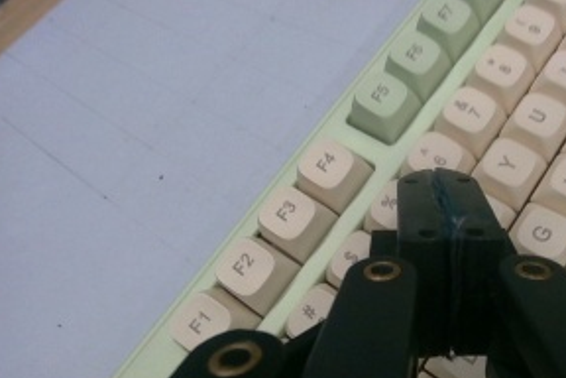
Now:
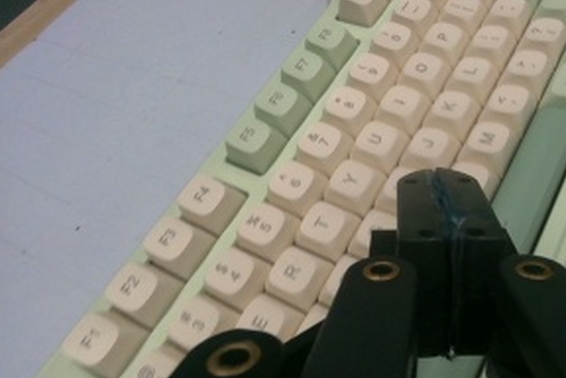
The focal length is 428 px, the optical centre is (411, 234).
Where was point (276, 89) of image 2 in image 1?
[414, 40]
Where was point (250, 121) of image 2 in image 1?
[382, 76]
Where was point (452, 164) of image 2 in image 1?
out of view
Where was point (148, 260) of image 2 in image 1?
[257, 233]
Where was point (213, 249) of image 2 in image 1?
[333, 228]
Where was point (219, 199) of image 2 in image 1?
[346, 171]
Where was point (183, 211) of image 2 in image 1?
[302, 180]
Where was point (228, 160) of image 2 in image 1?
[350, 122]
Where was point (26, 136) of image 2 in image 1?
[105, 67]
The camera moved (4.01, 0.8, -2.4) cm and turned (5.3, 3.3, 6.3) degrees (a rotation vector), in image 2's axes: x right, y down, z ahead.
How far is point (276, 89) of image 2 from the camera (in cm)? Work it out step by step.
Match in image 1: (414, 40)
Lens distortion: small
Without the rotation = (414, 40) rotated by (-5.3, -3.3, -6.3) degrees = (371, 88)
Disparity in x = 371 − 276 = 95 px
Pixels from centre = 371 − 411 = -40 px
Depth = (focal length × move right − pixels from centre × move ahead) ÷ disparity = (428 × 4.01 − (-40) × (-2.4)) ÷ 95 = (1716.28 − 96) ÷ 95 = 1620.28 ÷ 95 = 17.1 cm
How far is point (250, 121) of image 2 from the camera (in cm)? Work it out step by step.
Match in image 1: (382, 76)
Lens distortion: small
Without the rotation = (382, 76) rotated by (-5.3, -3.3, -6.3) degrees = (344, 124)
Disparity in x = 344 − 250 = 94 px
Pixels from centre = 344 − 411 = -67 px
Depth = (focal length × move right − pixels from centre × move ahead) ÷ disparity = (428 × 4.01 − (-67) × (-2.4)) ÷ 94 = (1716.28 − 160.8) ÷ 94 = 1555.48 ÷ 94 = 16.5 cm
